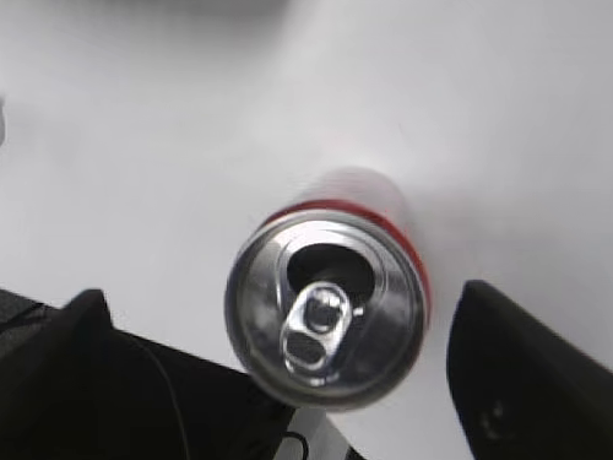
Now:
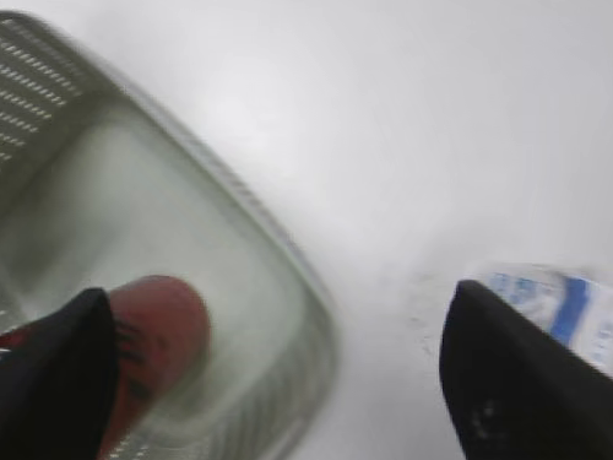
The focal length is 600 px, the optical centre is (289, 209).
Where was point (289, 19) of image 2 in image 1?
out of view
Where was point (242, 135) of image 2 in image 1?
out of view
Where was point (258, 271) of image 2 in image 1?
out of view
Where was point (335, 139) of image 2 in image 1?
out of view
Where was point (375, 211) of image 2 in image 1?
out of view
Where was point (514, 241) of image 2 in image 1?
out of view
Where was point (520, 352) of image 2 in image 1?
on the gripper
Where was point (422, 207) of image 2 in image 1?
out of view
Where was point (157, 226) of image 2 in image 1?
out of view
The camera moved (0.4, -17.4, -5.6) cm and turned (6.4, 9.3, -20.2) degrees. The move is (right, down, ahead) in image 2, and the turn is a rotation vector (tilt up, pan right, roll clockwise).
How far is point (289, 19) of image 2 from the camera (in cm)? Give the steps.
In image 1: out of view, so can't triangulate
Depth ≈ 37.2 cm
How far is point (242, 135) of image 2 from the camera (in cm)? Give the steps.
In image 1: out of view, so can't triangulate
Depth ≈ 37.0 cm
